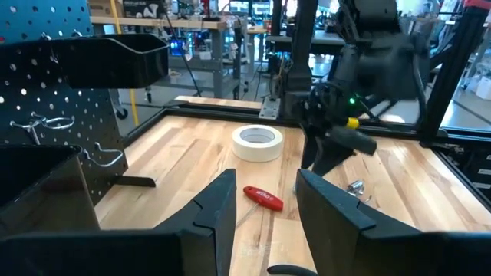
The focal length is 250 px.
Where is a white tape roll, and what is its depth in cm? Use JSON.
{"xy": [253, 136], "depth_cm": 59.9}
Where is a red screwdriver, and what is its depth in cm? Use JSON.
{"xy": [265, 199], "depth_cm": 41.8}
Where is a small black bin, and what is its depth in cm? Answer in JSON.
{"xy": [110, 60], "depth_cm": 26.9}
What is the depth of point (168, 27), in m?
2.129
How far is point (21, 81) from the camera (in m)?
0.255
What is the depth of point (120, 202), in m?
0.419
